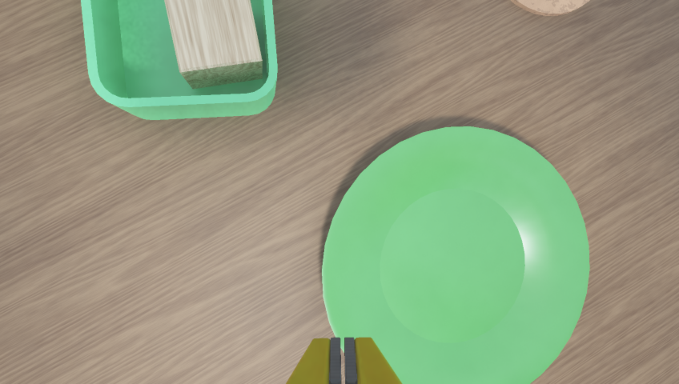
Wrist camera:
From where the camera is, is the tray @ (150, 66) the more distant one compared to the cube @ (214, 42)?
yes
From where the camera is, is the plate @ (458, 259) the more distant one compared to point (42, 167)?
yes
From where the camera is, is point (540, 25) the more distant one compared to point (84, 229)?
yes
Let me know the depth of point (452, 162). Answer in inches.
It's 10.8 inches away.
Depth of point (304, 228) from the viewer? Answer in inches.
10.6 inches.
